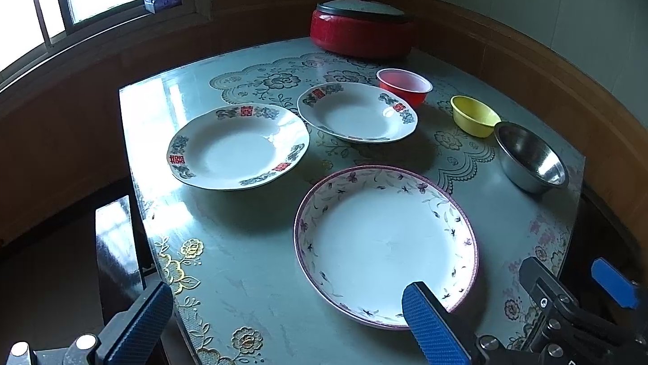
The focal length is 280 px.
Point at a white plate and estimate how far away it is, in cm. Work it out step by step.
Position in the image: (243, 146)
Endpoints: (167, 157), (309, 137)
Apparent span = √((309 - 167)² + (157 - 137)²) = 143 px
Physical span ≈ 19.9 cm
Distance = focal length · physical span / apparent span = 280 · 19.9 / 143 = 39.0 cm
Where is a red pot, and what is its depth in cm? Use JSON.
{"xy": [360, 28], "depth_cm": 62.8}
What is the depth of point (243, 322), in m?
0.242
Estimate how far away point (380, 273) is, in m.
0.267
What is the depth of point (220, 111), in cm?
43.4
